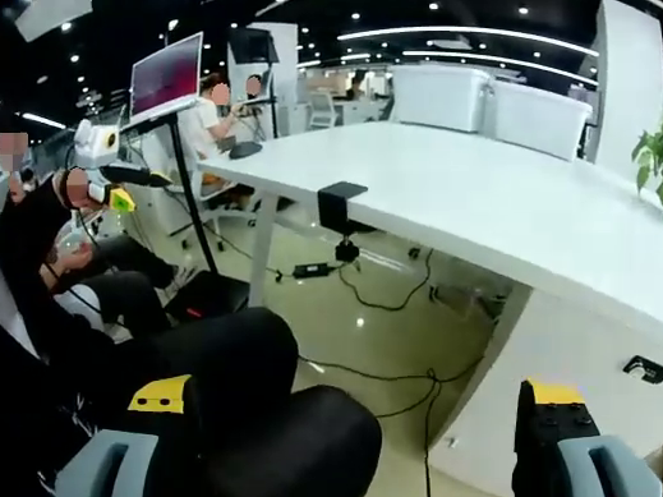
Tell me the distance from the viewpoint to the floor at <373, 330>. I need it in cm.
I'd say 107.2 cm.
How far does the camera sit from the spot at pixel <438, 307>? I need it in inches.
I'd estimate 45.0 in.
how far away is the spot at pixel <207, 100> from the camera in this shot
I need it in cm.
Estimated at 144.3 cm.
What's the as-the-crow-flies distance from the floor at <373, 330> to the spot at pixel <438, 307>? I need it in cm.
That's roughly 33.0 cm.
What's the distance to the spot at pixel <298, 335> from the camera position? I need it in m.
It's 1.077 m away.
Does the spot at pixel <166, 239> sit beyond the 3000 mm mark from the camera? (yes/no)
No.
